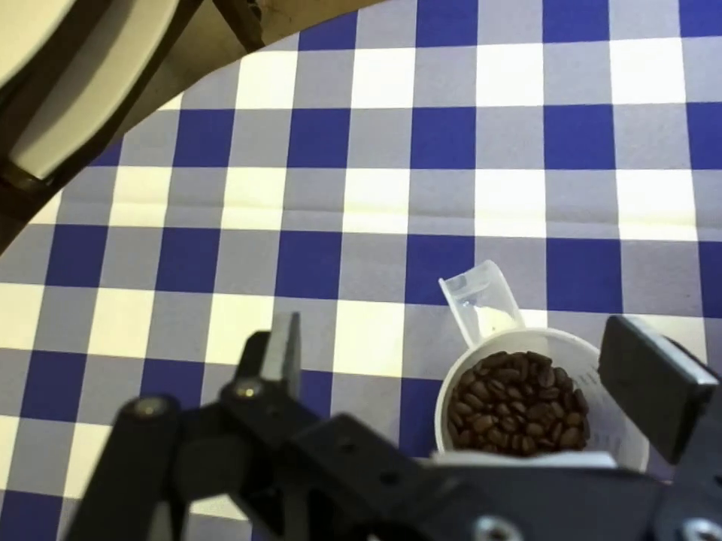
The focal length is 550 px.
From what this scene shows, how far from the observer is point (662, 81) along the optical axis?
1.123 ft

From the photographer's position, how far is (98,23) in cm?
76.8

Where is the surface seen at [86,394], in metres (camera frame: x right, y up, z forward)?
(-0.177, -0.080, 0.350)

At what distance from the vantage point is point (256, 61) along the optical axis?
0.389 m

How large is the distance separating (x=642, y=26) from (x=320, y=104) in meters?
0.209

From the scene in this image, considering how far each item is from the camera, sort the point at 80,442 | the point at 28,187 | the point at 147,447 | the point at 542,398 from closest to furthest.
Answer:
1. the point at 147,447
2. the point at 542,398
3. the point at 80,442
4. the point at 28,187

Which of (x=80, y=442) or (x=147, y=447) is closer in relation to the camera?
(x=147, y=447)

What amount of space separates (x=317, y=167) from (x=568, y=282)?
0.562 feet

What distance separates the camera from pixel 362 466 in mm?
86

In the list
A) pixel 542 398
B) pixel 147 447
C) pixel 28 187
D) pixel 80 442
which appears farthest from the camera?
pixel 28 187

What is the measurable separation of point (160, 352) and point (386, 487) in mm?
298

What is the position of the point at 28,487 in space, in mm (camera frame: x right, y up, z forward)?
(-209, -137, 341)

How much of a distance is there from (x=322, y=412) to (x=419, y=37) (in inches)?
10.03

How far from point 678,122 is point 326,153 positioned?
0.213 metres

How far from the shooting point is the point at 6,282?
0.378 metres

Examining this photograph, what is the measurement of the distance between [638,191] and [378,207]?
0.502ft

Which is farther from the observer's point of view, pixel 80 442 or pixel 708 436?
pixel 80 442

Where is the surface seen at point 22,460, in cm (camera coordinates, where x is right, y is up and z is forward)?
(-21.6, -12.2, 34.6)

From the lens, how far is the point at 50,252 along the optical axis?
1.243 feet

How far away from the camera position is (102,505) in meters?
0.082

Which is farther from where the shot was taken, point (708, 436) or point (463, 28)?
point (463, 28)

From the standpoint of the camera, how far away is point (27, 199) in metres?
0.780

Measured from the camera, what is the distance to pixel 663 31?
1.146 ft
